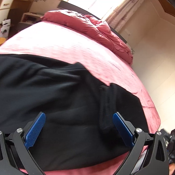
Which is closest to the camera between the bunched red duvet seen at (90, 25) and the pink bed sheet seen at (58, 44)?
pink bed sheet
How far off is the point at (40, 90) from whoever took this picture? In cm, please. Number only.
13.3
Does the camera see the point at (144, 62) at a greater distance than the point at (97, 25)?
Yep.
